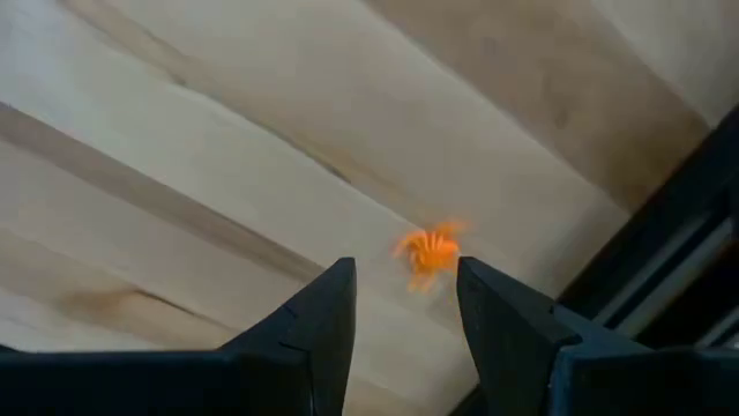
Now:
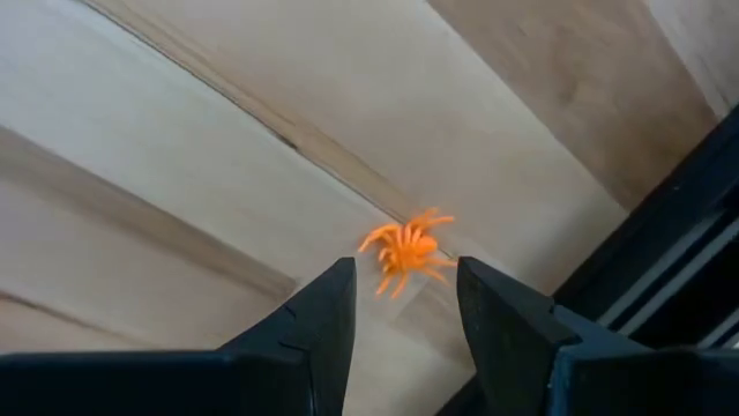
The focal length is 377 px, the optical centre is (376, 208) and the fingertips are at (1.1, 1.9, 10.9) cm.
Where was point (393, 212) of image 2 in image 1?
[419, 222]
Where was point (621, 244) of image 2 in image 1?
[625, 242]
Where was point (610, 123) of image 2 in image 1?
[602, 138]
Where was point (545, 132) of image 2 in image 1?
[545, 152]
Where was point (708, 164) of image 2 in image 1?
[698, 169]
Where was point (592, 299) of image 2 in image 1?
[597, 295]
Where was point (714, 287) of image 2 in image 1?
[715, 280]
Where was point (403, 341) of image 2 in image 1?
[435, 330]
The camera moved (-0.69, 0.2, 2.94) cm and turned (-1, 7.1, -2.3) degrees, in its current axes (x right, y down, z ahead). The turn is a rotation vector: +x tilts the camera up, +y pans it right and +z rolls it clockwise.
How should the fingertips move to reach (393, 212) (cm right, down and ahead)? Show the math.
Match in image 1: (419, 222)
Lens distortion: small
Corrected for the turn = (419, 222) rotated by (1, -7.1, 2.3) degrees = (372, 216)
Shift in x = 372 − 393 = -21 px
Pixels from centre = 372 − 376 = -4 px
Depth = (focal length × move right − pixels from centre × move ahead) / shift = (377 × (-0.69) − (-4) × 2.94) / (-21) = (-260.13 − (-11.76)) / (-21) = -248.37 / (-21) = 11.8 cm
Right of the camera = (x − centre x) × depth / focal length = (393 − 376) × 11.8 / 377 = 0.5 cm
Down from the camera = (y − centre y) × depth / focal length = (212 − 208) × 11.8 / 377 = 0.1 cm
Offset = (right, down, depth) − fingertips = (0.5, 0.1, 11.8) − (1.1, 1.9, 10.9) = (-0.6, -1.8, 0.9) cm
Between the fingers? maybe
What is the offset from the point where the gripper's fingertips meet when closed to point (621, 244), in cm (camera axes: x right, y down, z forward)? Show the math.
Match in image 1: (625, 242)
Lens distortion: small
Corrected for the turn = (625, 242) rotated by (1, -7.1, 2.3) degrees = (561, 242)
Shift in x = 561 − 621 = -60 px
Pixels from centre = 561 − 376 = 185 px
Depth = (focal length × move right − pixels from centre × move ahead) / shift = (377 × (-0.69) − 185 × 2.94) / (-60) = (-260.13 − 543.9) / (-60) = -804.03 / (-60) = 13.4 cm
Right of the camera = (x − centre x) × depth / focal length = (621 − 376) × 13.4 / 377 = 8.7 cm
Down from the camera = (y − centre y) × depth / focal length = (244 − 208) × 13.4 / 377 = 1.3 cm
Offset = (right, down, depth) − fingertips = (8.7, 1.3, 13.4) − (1.1, 1.9, 10.9) = (7.6, -0.6, 2.5) cm
Between the fingers? no
